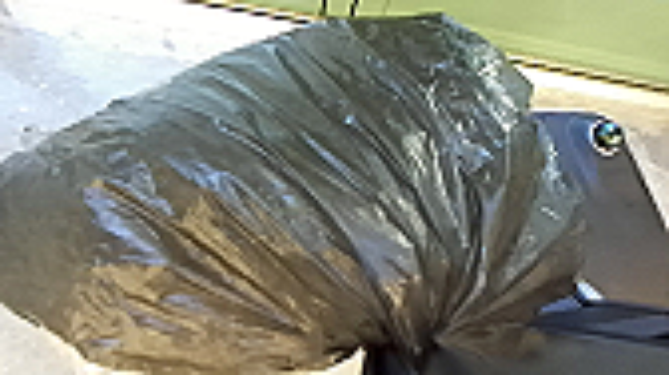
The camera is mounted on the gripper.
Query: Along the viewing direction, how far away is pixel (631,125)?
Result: Pixel (631,125) lies at roughly 93.4 cm from the camera.
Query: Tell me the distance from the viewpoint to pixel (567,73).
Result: Along the camera's viewing axis, pixel (567,73) is 94.7 cm out.
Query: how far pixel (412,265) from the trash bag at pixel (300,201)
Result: distance from pixel (412,265) to the trash bag at pixel (300,201) is roughly 4.4 cm
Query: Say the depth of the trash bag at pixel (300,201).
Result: The trash bag at pixel (300,201) lies at roughly 12.8 cm from the camera.
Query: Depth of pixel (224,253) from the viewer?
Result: The depth at pixel (224,253) is 12.5 cm.
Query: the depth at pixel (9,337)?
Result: The range from the camera to pixel (9,337) is 60.0 cm.
